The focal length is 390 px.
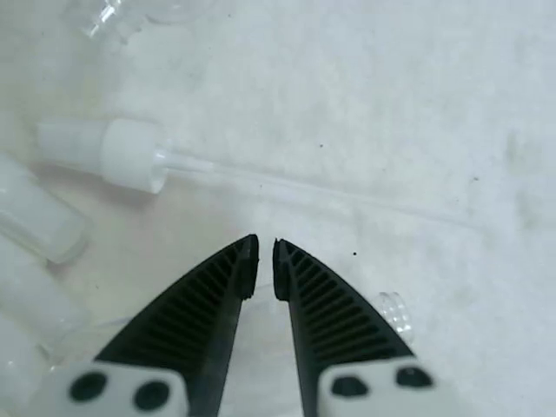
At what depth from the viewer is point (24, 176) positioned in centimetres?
14.8

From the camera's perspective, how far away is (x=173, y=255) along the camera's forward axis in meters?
0.167

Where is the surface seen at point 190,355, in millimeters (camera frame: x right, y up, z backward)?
(-21, -32, -86)

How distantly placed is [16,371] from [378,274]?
152 millimetres

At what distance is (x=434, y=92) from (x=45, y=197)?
0.541 feet

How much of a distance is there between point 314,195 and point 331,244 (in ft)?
0.074

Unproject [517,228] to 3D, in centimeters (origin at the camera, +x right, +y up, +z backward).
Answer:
(10.1, -0.8, -17.2)

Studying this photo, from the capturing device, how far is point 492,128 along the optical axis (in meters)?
0.171

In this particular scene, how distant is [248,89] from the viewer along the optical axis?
16.6 cm

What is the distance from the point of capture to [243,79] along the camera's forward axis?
0.166 metres

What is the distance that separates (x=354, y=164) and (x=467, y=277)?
0.228 ft

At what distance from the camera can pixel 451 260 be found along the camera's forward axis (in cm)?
17.0

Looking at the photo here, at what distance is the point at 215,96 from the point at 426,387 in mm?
134

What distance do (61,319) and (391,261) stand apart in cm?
14.0

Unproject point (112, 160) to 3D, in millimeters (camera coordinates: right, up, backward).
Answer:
(-66, 19, -150)

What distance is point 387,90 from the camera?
0.171m

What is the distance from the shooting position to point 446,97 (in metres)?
0.172

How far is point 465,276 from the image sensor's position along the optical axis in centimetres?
17.1
